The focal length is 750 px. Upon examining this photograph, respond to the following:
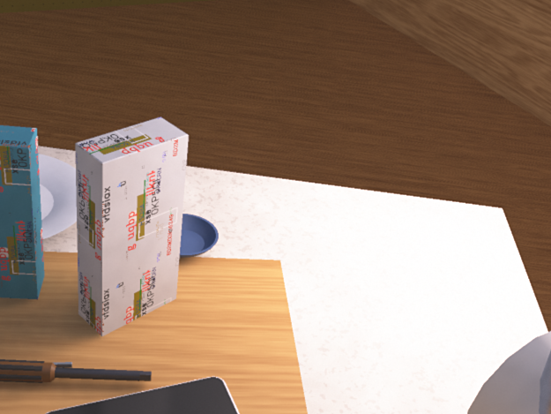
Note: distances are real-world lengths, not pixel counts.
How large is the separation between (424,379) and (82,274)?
1.096ft

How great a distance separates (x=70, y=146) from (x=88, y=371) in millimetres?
1872

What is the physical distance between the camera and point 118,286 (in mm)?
685

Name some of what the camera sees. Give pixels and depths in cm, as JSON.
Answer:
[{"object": "screwdriver", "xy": [47, 372], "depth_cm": 64.1}]

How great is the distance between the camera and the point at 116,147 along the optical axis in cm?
62.1

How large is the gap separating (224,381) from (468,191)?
6.517 ft

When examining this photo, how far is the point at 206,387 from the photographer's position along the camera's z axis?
658 mm

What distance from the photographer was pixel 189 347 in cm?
70.7

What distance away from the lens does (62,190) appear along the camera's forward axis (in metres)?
0.876

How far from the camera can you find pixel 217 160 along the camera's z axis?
8.105 feet

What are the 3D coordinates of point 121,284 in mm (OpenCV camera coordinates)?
(-140, 71, 686)

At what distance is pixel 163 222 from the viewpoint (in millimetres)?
688

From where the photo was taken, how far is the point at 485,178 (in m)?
2.603

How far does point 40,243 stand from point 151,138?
17.3cm

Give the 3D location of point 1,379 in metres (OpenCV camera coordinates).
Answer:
(-0.232, 0.145, 0.638)
